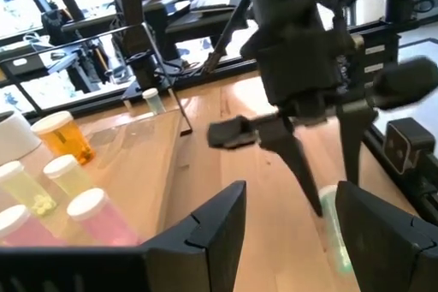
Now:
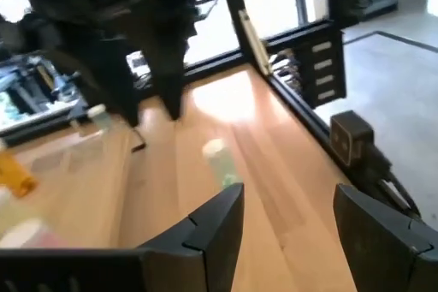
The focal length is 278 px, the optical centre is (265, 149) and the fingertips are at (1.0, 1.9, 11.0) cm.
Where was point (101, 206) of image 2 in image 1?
[151, 184]
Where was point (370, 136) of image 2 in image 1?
[431, 145]
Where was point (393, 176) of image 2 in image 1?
out of view
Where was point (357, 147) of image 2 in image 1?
[413, 156]
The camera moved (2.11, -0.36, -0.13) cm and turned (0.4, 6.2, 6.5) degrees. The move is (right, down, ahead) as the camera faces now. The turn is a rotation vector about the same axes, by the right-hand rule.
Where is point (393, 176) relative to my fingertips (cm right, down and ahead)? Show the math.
Match in image 1: out of view, so can't triangulate
Estimated depth ~ 25.4 cm
Right of the camera = (x - centre x) * depth / focal length = (393 - 265) * 25.4 / 278 = 11.7 cm
Down from the camera = (y - centre y) * depth / focal length = (176 - 149) * 25.4 / 278 = 2.5 cm
Offset = (right, down, depth) - fingertips = (11.7, 2.5, 25.4) - (1.0, 1.9, 11.0) = (10.7, 0.6, 14.4) cm
Between the fingers? no
